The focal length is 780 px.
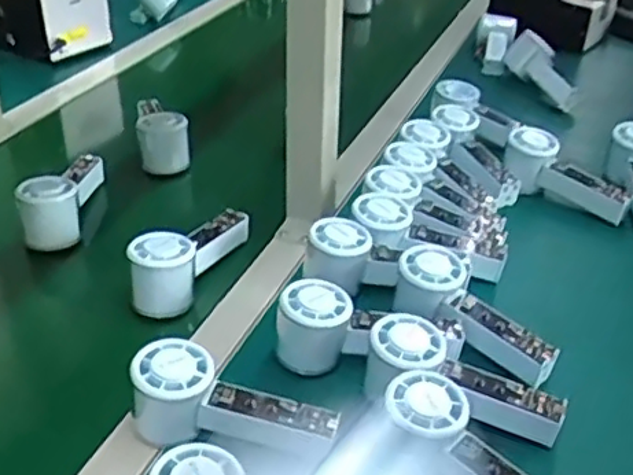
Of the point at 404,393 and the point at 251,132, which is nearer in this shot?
the point at 404,393

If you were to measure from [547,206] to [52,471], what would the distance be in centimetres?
82.6

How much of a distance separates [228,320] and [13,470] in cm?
61.4

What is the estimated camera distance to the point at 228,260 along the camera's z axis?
0.795 metres

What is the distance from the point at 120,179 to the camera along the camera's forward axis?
3.038 ft

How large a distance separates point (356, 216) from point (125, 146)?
0.340m

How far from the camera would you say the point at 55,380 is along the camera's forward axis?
1146 millimetres

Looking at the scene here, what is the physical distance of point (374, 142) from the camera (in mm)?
1239

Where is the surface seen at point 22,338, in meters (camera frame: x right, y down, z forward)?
(-0.418, 0.143, 1.111)

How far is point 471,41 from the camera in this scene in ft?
4.178

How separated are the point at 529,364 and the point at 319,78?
1.060ft

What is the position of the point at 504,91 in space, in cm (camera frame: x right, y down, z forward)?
(28.1, -21.8, 115.7)

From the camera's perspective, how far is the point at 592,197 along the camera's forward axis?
89.6 centimetres

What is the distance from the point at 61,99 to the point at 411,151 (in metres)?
0.596

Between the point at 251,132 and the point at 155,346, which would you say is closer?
the point at 155,346

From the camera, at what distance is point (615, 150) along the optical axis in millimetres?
944

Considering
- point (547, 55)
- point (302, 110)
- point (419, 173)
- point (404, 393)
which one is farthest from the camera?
point (547, 55)

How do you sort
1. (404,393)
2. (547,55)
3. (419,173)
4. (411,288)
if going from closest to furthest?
(404,393), (411,288), (419,173), (547,55)

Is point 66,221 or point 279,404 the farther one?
point 66,221

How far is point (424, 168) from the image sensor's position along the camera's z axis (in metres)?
0.862

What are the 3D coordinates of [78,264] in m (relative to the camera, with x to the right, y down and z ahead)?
(-0.254, 0.029, 0.835)

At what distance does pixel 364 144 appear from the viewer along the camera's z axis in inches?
48.74

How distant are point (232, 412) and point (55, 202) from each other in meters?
0.323
